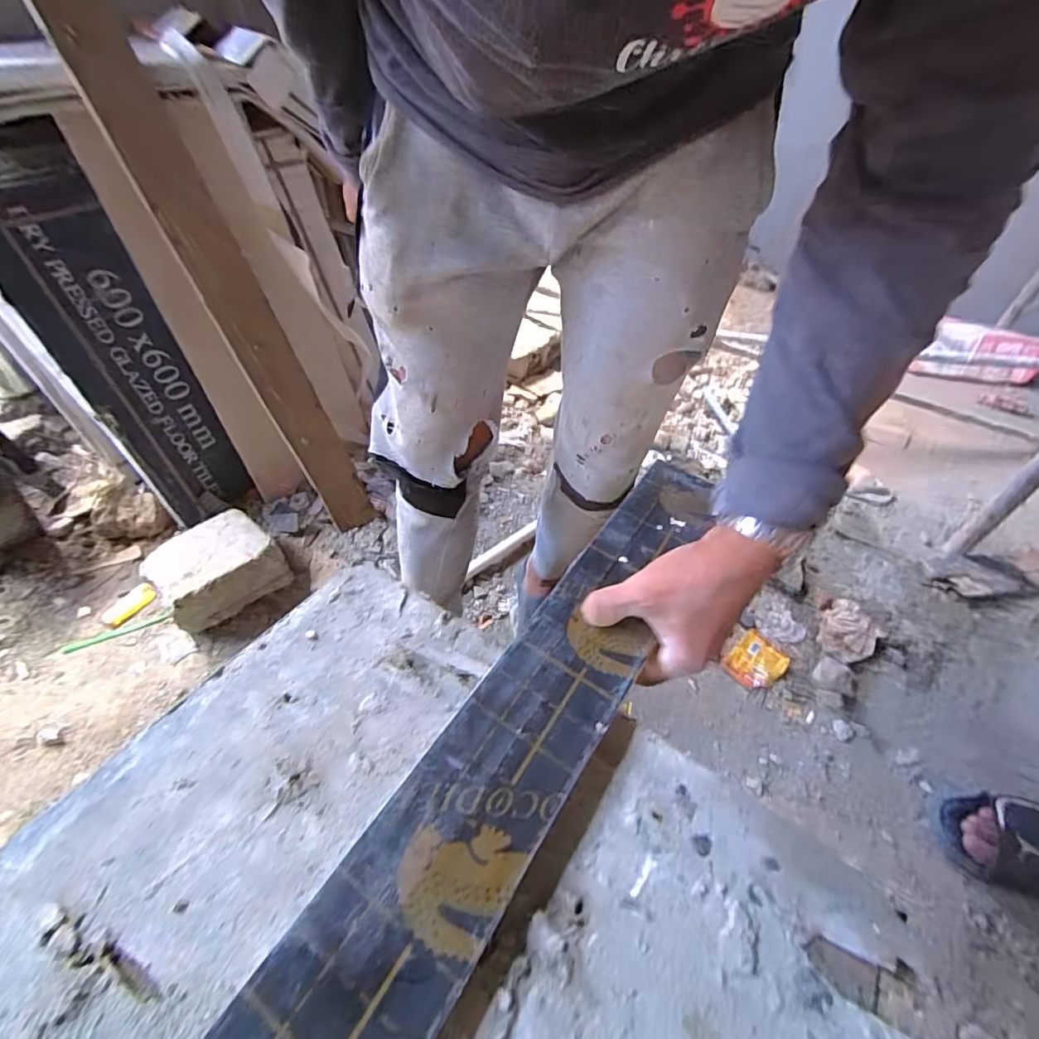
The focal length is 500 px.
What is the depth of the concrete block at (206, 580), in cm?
91.1
